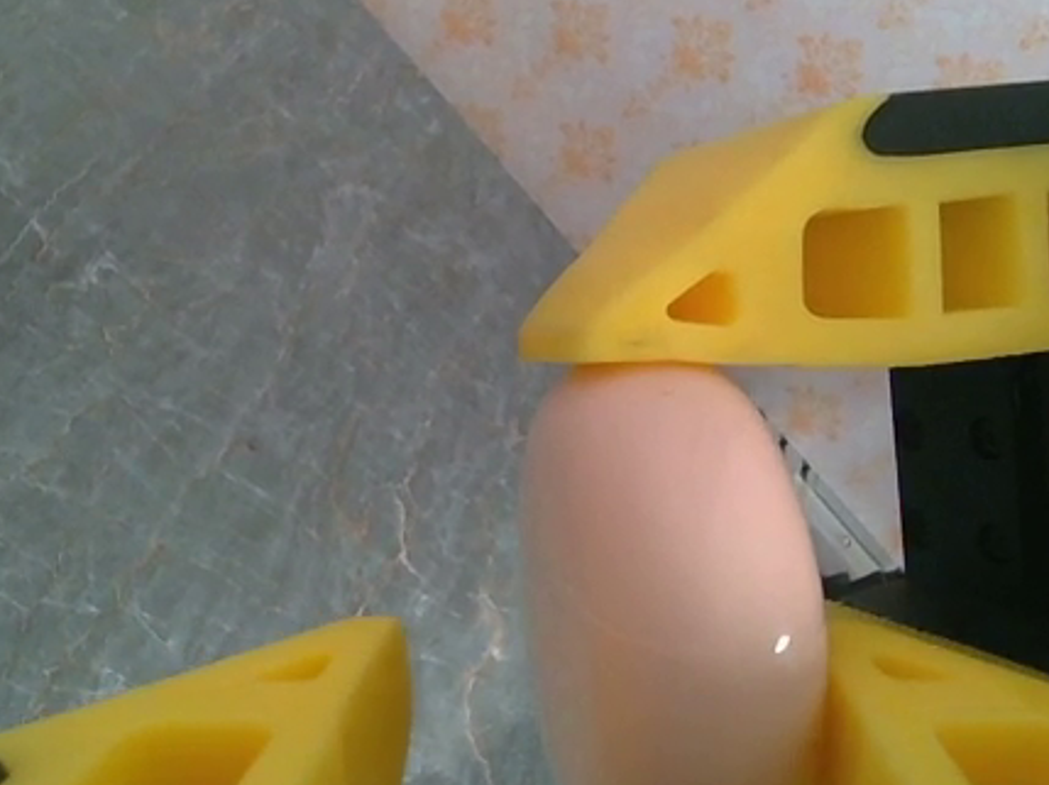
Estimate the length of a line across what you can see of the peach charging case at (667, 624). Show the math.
True size ≈ 2.5 cm
Opposite edges: (531, 635), (826, 612)
Size in pixels = sqrt((826 - 531)^2 + (635 - 612)^2) = 296 px
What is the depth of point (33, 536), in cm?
34.2
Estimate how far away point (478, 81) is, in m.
0.77
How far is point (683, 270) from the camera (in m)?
0.09
